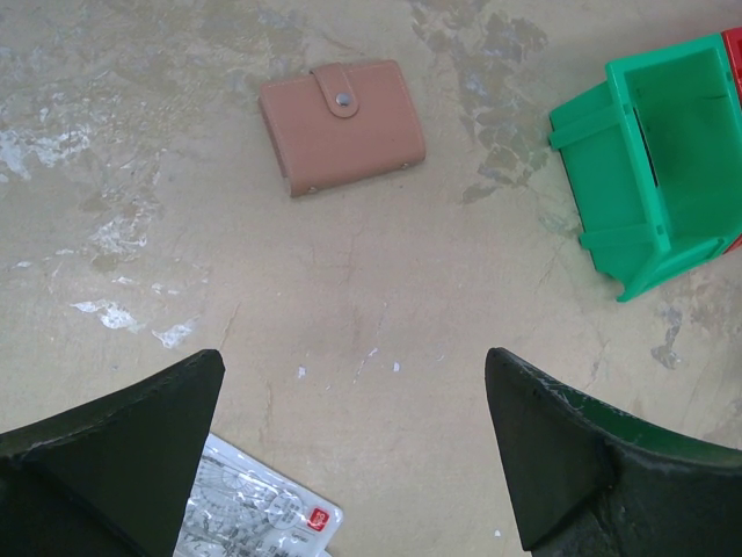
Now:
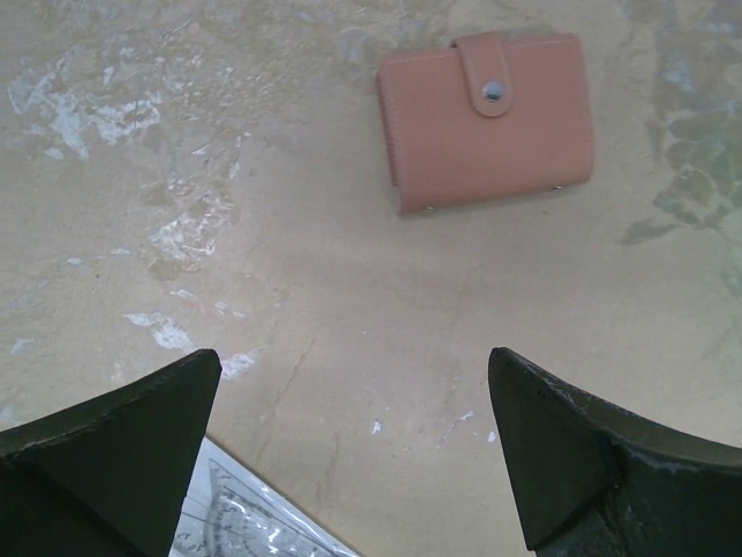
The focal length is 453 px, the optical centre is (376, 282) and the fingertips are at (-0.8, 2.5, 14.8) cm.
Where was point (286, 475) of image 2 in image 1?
[232, 425]
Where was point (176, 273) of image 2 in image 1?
[116, 264]
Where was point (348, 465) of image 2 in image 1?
[283, 409]
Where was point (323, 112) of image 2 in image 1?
[221, 129]
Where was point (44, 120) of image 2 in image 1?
out of view
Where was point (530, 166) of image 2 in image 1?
[380, 150]
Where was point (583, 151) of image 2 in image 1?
[416, 138]
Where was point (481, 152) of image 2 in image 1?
[343, 143]
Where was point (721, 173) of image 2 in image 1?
[519, 147]
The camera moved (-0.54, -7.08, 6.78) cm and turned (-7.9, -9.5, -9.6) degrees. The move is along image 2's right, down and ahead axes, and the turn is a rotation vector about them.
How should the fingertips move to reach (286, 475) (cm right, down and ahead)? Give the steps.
Same point in image 1: (232, 425)
Lens distortion: small
Corrected for the turn = (232, 425) rotated by (7.9, 9.5, 9.6) degrees = (299, 337)
Disparity in y = 337 - 475 = -138 px
Pixels from centre = 337 - 282 = 55 px
Depth = (focal length * move down - pixels from centre * move ahead) / disparity = (453 * (-7.08) - 55 * 6.78) / (-138) = (-3207.24 - 372.9) / (-138) = -3580.14 / (-138) = 25.9 cm
Right of the camera = (x - centre x) * depth / focal length = (286 - 376) * 25.9 / 453 = -5.1 cm
Down from the camera = (y - centre y) * depth / focal length = (475 - 282) * 25.9 / 453 = 11.0 cm
From the fingertips = (right, down, depth) - fingertips = (-5.1, 11.0, 25.9) - (-0.8, 2.5, 14.8) = (-4.3, 8.5, 11.1) cm
Between the fingers? no
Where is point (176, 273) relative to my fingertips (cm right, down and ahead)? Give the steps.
Same point in image 1: (116, 264)
Lens distortion: small
Corrected for the turn = (116, 264) rotated by (7.9, 9.5, 9.6) degrees = (215, 170)
Disparity in y = 170 - 273 = -103 px
Pixels from centre = 170 - 282 = -112 px
Depth = (focal length * move down - pixels from centre * move ahead) / disparity = (453 * (-7.08) - (-112) * 6.78) / (-103) = (-3207.24 - (-759.36)) / (-103) = -2447.88 / (-103) = 23.8 cm
Right of the camera = (x - centre x) * depth / focal length = (176 - 376) * 23.8 / 453 = -10.5 cm
Down from the camera = (y - centre y) * depth / focal length = (273 - 282) * 23.8 / 453 = -0.5 cm
From the fingertips = (right, down, depth) - fingertips = (-10.5, -0.5, 23.8) - (-0.8, 2.5, 14.8) = (-9.7, -3.0, 9.0) cm
Between the fingers? no
